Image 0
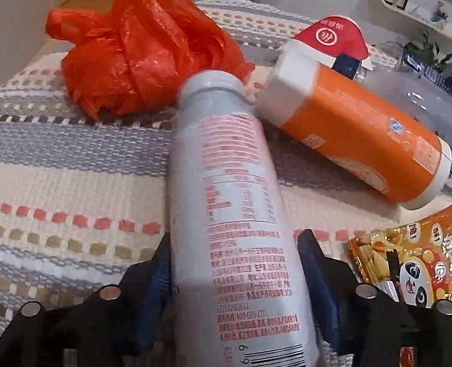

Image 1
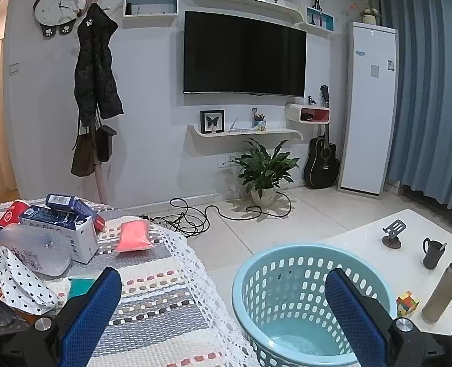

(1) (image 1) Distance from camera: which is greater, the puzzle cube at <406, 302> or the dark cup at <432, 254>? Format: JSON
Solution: {"estimate": "dark cup"}
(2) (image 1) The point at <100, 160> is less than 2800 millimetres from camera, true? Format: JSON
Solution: {"estimate": true}
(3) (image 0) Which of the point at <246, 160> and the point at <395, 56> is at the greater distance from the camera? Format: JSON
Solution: {"estimate": "point at <395, 56>"}
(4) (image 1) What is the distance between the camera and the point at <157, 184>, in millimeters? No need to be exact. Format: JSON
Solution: {"estimate_mm": 1851}
